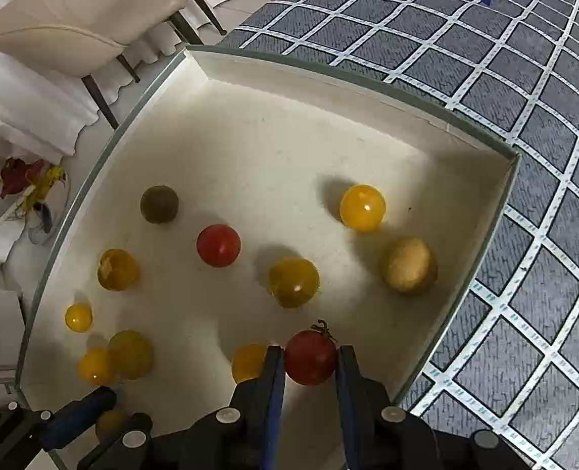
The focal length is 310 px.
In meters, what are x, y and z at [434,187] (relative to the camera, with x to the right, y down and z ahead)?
(0.070, -0.025, 0.140)

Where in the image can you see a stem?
(322, 327)

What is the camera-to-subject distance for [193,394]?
142 millimetres

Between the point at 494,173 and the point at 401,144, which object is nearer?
the point at 494,173

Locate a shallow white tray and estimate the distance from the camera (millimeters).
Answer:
[341,101], 154 millimeters

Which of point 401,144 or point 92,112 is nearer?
point 401,144

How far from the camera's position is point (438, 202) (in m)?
0.137

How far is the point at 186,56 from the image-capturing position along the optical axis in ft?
0.601

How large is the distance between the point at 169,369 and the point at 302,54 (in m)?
0.219

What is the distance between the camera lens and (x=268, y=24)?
216 millimetres

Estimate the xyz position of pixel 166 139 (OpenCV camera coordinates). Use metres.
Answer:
(-0.086, -0.069, 0.201)

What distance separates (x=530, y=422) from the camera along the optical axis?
0.093 m

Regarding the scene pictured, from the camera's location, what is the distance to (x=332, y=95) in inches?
6.07

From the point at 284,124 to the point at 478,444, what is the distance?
17.4 cm

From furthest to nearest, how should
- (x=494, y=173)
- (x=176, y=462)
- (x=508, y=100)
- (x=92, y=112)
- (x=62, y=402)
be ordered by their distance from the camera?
(x=92, y=112)
(x=62, y=402)
(x=508, y=100)
(x=494, y=173)
(x=176, y=462)

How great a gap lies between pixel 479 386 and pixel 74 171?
1578mm

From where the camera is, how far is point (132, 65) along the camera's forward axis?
1192mm

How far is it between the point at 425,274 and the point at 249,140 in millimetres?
123

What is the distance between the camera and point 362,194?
0.129 metres
